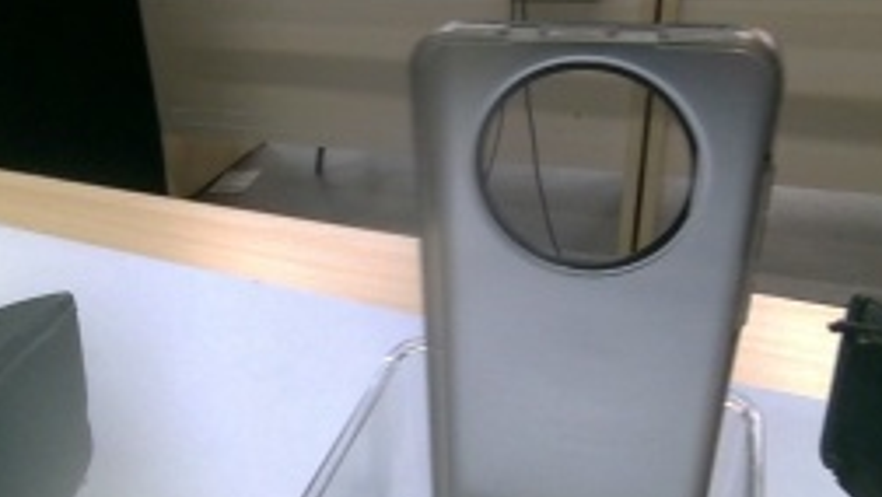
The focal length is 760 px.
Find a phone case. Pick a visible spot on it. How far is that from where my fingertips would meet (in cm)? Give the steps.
Where the fingertips would meet: pixel (443, 326), depth ≈ 11.2 cm
Phone case: pixel (579, 351), depth ≈ 20.1 cm
Forward = object depth - fingertip depth = 20.1 - 11.2 = 8.9 cm
Right of the fingertips ≈ 4.3 cm
Down from the fingertips ≈ 1.3 cm
Straight-line distance = sqrt(forward^2 + right^2 + down^2) = sqrt(8.9^2 + 4.3^2 + 1.3^2) = 10.0 cm
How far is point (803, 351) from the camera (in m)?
0.350
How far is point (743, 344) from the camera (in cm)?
35.9
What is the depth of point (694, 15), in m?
1.238
